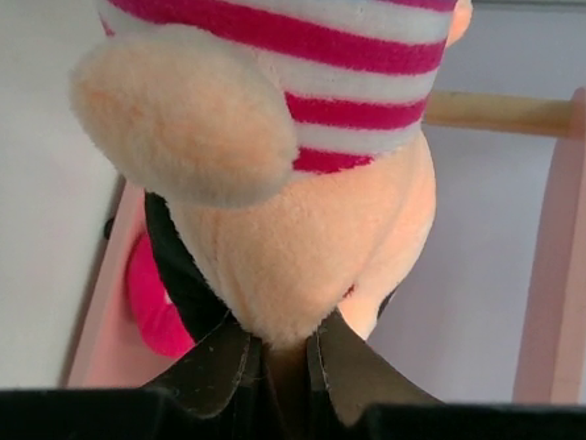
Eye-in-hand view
Q: Is point x=487, y=275 further back in the scene than point x=123, y=268?
A: Yes.
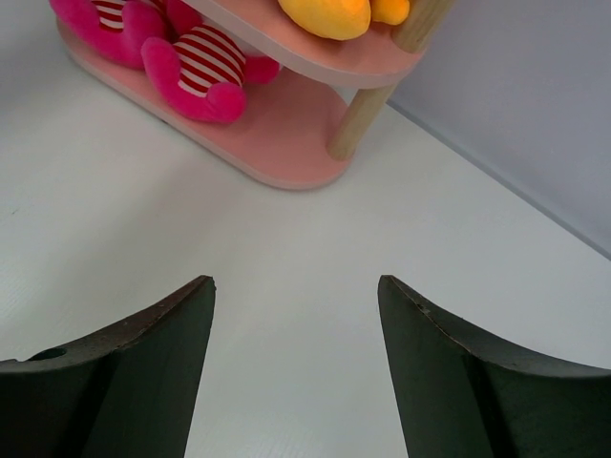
Q: Is point x=160, y=116 further back in the scene than point x=172, y=56?
A: Yes.
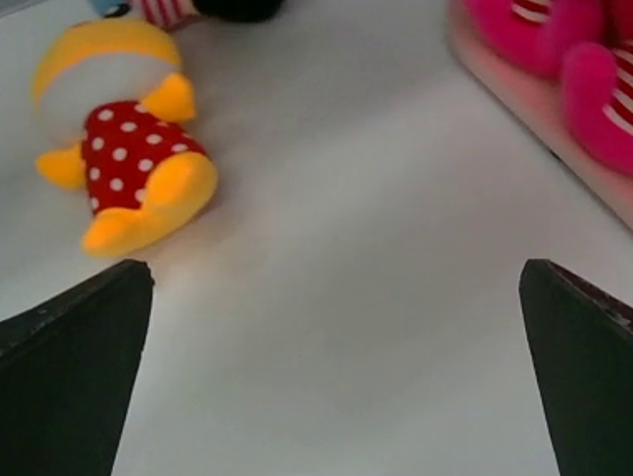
Q: Is point x=400, y=126 further back in the scene than point x=448, y=339?
A: Yes.
